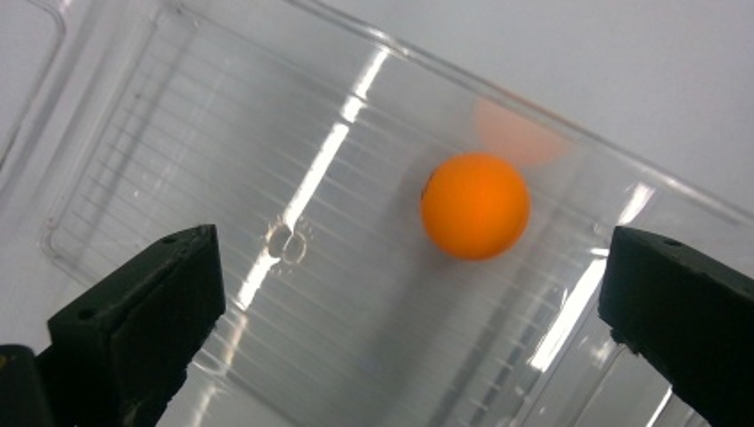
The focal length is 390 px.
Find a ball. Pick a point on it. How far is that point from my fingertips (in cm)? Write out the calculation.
Where the fingertips would meet: at (410, 239), depth ≈ 11.4 cm
Ball: at (475, 207), depth ≈ 13.3 cm
Ahead = object depth - fingertip depth = 13.3 - 11.4 = 1.9 cm
Right of the fingertips ≈ 2.4 cm
Down from the fingertips ≈ -1.0 cm
Total distance = √(ahead² + right² + down²) = √(1.9² + 2.4² + (-1.0)²) = 3.2 cm
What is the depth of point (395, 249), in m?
0.181
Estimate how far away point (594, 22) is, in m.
0.168
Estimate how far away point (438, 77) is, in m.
0.180
